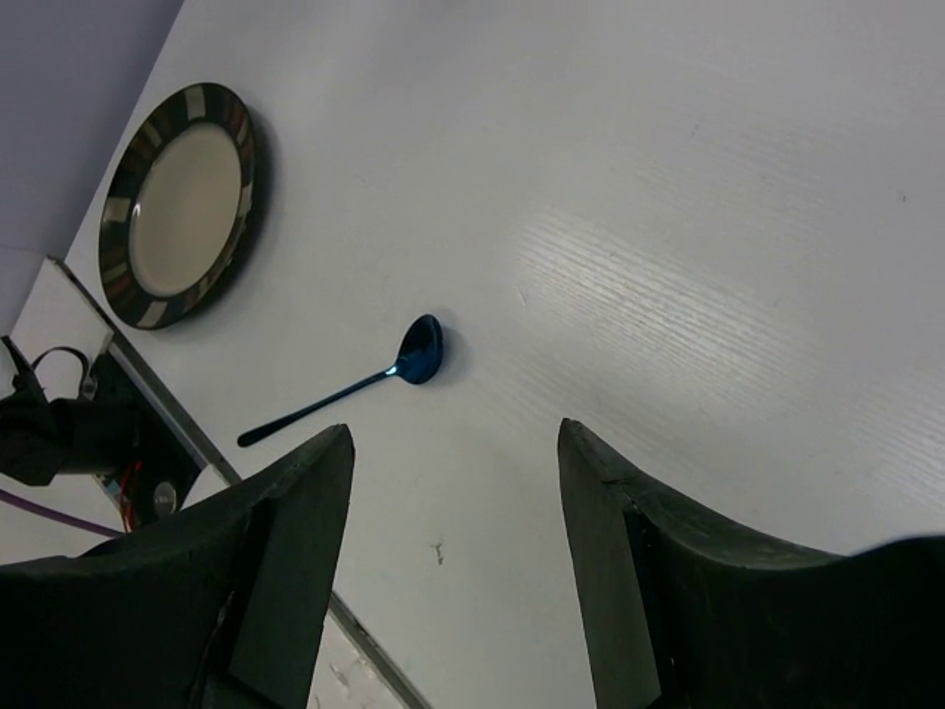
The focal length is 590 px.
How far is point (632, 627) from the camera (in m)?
0.080
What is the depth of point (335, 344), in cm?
41.1
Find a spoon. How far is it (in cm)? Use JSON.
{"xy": [421, 347], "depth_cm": 35.7}
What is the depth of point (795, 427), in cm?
25.9
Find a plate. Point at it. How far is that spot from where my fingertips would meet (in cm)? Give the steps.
Where the fingertips would meet: pixel (454, 434), depth ≈ 14.9 cm
Plate: pixel (179, 203), depth ≈ 53.1 cm
Forward = object depth − fingertip depth = 53.1 − 14.9 = 38.2 cm
Right of the fingertips ≈ -26.6 cm
Down from the fingertips ≈ -16.2 cm
Distance = √(forward² + right² + down²) = √(38.2² + (-26.6)² + (-16.2)²) = 49.3 cm
